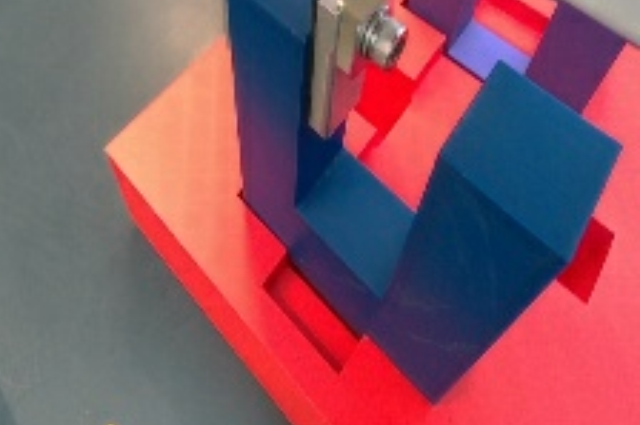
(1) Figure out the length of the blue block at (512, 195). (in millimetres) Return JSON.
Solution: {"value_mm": 92}
